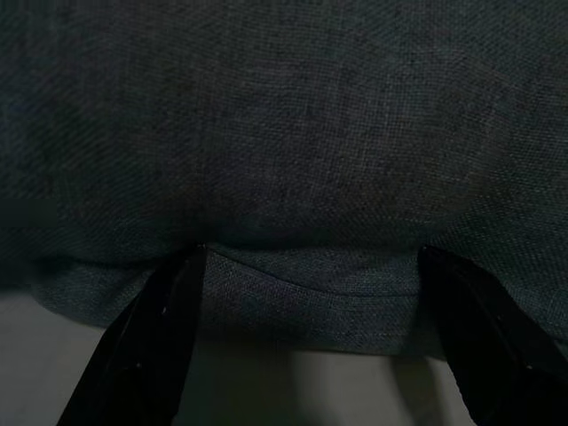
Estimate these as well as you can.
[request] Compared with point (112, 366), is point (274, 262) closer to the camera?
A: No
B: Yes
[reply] A
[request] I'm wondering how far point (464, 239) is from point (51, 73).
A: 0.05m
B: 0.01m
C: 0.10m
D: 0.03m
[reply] C
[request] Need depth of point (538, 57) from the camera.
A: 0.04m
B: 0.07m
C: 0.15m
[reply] B
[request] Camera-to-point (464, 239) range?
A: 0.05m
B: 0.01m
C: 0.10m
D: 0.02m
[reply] C
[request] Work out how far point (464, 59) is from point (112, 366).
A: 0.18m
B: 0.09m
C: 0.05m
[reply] B
